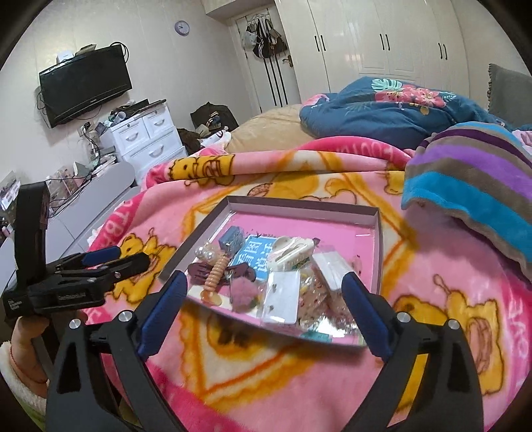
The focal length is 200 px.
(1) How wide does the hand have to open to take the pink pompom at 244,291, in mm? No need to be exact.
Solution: Approximately 36 millimetres.
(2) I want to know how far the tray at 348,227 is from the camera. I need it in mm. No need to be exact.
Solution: Approximately 335 millimetres.
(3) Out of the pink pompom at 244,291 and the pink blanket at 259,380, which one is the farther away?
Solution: The pink pompom.
